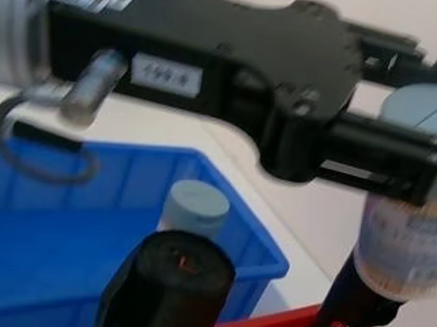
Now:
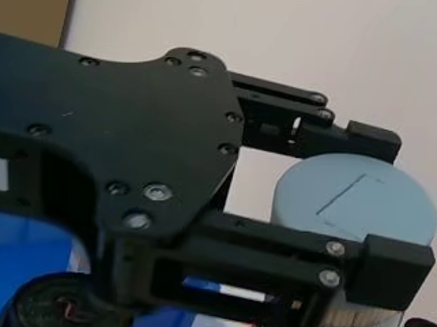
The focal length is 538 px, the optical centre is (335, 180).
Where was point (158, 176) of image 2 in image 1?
moved
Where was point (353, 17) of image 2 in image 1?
[431, 25]
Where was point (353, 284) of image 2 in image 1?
moved
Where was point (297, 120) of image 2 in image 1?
moved
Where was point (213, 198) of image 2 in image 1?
moved
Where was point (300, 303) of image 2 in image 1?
moved
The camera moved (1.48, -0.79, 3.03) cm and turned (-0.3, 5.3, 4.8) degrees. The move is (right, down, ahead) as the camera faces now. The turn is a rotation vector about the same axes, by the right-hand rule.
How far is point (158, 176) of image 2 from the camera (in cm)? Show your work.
In image 1: it moved, so can't triangulate
Depth by eye ~ 11.3 cm
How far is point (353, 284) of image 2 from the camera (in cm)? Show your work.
In image 1: it moved, so can't triangulate
Depth by eye ~ 12.6 cm
